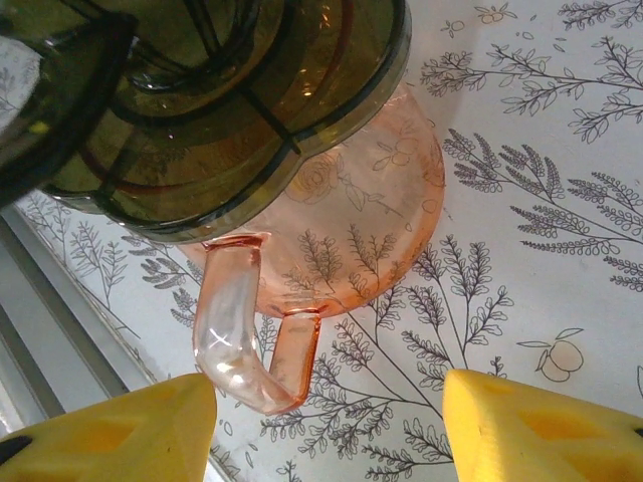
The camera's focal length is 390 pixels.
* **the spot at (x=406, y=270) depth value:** 5.9 inches
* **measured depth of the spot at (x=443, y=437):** 5.0 inches
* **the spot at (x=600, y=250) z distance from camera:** 5.1 inches
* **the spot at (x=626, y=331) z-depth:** 4.7 inches
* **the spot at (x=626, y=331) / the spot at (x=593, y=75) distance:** 3.8 inches
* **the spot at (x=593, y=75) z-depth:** 5.9 inches
